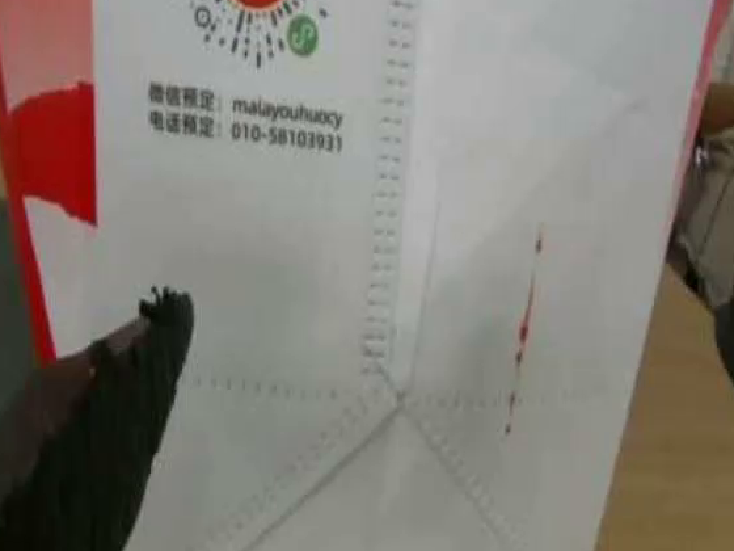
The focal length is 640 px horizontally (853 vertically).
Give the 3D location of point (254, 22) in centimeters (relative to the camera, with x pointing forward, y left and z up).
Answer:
(19.0, 3.2, 5.5)

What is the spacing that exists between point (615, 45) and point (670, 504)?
0.249 m

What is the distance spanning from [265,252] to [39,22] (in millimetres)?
80

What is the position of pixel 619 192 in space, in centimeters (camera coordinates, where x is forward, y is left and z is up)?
(21.6, -8.7, 2.1)

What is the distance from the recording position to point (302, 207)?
203 millimetres

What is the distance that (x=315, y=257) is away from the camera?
0.207m

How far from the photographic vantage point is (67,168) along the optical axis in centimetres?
20.1

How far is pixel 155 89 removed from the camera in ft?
0.634

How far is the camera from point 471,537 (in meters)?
0.240

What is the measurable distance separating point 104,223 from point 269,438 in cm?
7.3

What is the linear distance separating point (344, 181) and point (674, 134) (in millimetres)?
114

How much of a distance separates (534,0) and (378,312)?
87 millimetres

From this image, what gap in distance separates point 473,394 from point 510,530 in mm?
51

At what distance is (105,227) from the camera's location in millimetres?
202

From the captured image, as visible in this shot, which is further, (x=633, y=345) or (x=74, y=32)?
(x=633, y=345)

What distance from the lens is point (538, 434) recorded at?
23.4cm

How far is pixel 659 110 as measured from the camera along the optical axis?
0.211 m

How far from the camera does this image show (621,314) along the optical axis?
0.754ft

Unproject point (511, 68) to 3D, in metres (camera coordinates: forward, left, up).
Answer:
(0.198, -0.045, 0.048)
